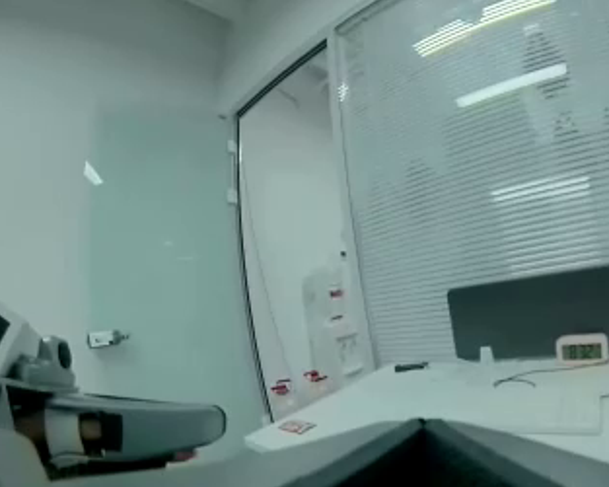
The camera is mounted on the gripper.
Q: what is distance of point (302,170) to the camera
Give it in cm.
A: 278.4 cm
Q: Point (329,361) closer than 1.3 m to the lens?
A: no
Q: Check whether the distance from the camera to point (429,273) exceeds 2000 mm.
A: no
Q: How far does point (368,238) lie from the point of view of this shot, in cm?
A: 115.2 cm
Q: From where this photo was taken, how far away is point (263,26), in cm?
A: 195.1 cm
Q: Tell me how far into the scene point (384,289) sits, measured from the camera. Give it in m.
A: 1.078 m
